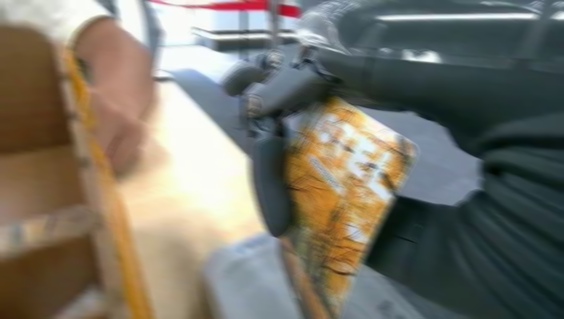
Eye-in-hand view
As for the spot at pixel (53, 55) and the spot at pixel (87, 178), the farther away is the spot at pixel (53, 55).
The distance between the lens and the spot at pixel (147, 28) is 3.177 metres.
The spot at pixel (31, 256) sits 0.088 metres from the camera.
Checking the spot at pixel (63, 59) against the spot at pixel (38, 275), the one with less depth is the spot at pixel (38, 275).
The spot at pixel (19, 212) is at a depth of 0.142 metres.
